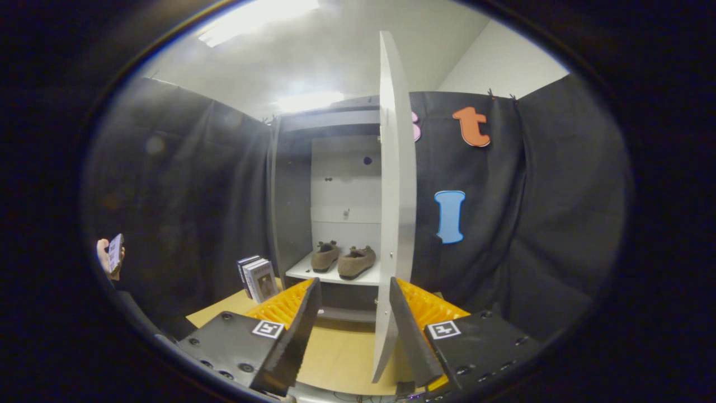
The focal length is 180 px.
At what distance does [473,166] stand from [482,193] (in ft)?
0.515

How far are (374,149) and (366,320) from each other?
783 mm

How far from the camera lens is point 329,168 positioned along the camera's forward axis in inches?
31.40

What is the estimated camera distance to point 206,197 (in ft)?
2.359

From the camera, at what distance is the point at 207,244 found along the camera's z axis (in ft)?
2.363

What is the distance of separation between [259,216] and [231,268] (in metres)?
0.446

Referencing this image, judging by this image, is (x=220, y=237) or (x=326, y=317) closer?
(x=326, y=317)

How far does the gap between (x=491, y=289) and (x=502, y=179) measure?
0.719 metres

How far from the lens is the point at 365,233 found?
799mm

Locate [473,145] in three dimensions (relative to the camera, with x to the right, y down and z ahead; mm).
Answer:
(537, -354, 725)

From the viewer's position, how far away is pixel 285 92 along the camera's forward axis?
1.424 metres

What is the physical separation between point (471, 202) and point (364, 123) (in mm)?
638

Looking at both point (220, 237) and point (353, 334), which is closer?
point (353, 334)

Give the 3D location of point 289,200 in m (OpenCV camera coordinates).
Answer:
(-0.264, -0.036, 0.623)

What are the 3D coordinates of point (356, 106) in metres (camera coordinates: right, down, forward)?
(-0.021, -0.360, 0.482)

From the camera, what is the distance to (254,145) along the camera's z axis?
41.04 inches

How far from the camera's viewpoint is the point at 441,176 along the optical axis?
2.639 ft

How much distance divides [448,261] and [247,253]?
3.932ft

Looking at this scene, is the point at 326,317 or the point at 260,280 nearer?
the point at 326,317

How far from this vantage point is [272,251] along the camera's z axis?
1.113 metres

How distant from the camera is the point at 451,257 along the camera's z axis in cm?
83.7
